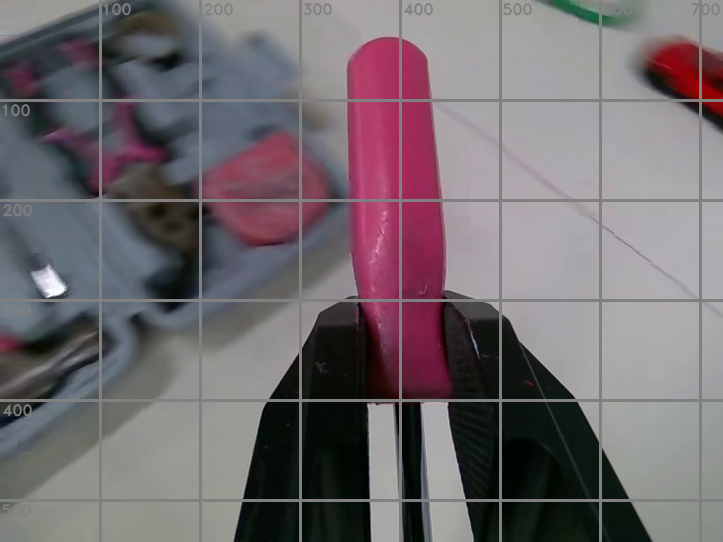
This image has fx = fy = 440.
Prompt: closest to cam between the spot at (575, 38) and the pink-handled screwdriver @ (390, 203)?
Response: The pink-handled screwdriver @ (390, 203), I think.

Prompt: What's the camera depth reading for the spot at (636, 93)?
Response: The depth is 31.7 cm.

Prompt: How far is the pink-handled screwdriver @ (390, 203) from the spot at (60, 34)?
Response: The distance is about 28.1 cm.

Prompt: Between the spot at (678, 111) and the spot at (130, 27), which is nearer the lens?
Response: Looks like the spot at (130, 27).

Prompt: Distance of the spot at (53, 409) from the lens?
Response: Somewhere near 17.9 cm.

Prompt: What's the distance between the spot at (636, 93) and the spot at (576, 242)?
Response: 14.5 cm

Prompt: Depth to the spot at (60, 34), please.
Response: Depth: 26.3 cm.

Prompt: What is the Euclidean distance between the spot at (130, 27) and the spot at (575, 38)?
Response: I get 31.3 cm.

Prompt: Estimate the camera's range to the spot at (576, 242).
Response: I'd say 26.0 cm.

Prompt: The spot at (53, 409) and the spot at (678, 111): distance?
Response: Around 41.3 cm, point to point.

